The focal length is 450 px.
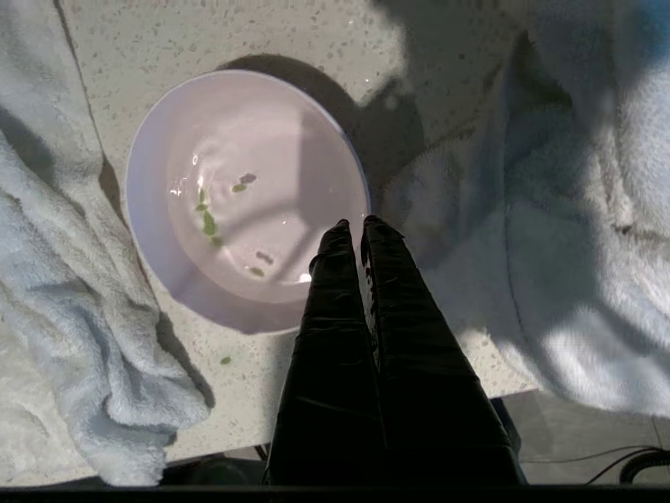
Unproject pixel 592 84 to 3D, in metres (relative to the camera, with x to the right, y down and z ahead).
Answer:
(0.090, -0.058, 0.157)

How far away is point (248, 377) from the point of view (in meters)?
0.286

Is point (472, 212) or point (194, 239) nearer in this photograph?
point (472, 212)

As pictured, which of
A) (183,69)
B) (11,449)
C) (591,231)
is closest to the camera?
(591,231)

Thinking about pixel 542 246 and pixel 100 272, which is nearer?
pixel 542 246

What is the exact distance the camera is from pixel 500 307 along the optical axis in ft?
0.635

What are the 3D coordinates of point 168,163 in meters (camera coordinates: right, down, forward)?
(-0.086, -0.046, 0.231)

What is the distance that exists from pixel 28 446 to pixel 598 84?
0.439 m

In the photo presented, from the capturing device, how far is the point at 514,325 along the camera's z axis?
0.629 ft

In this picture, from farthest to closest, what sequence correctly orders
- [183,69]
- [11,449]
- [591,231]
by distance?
[11,449], [183,69], [591,231]

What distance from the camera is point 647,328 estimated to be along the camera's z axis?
170mm

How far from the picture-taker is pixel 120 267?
27.3 centimetres

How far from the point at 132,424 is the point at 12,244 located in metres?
0.127

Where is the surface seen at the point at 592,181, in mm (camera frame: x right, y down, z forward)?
(96, -26, 168)

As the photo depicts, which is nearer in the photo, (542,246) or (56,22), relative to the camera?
(542,246)

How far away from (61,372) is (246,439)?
0.122 metres

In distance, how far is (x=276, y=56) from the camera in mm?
223

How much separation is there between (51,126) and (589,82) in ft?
0.895

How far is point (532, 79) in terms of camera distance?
0.587ft

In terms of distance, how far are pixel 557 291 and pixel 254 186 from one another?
0.153 metres

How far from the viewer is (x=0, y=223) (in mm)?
254

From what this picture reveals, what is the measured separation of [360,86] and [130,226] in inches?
5.22

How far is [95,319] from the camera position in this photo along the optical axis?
26.5 centimetres
